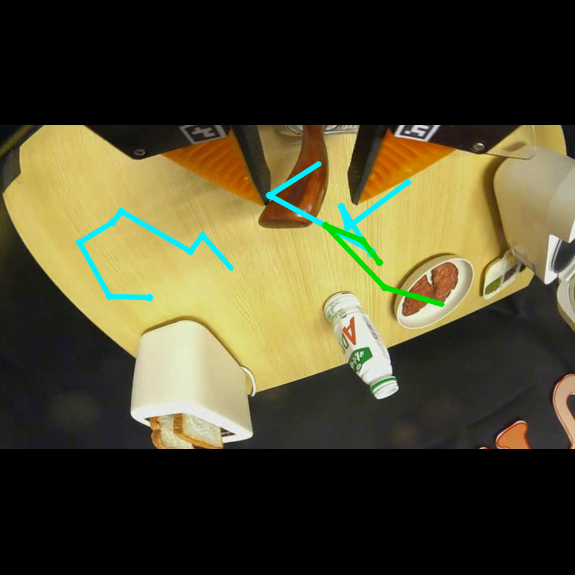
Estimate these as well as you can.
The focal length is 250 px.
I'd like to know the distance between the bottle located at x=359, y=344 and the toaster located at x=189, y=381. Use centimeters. Approx. 23.2 centimeters
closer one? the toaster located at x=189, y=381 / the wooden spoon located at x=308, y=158 The wooden spoon
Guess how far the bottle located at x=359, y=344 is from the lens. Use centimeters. Approx. 34.5 centimeters
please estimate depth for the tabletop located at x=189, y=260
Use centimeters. Approx. 28.2 centimeters
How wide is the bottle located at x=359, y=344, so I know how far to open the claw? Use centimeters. Approx. 5.9 centimeters
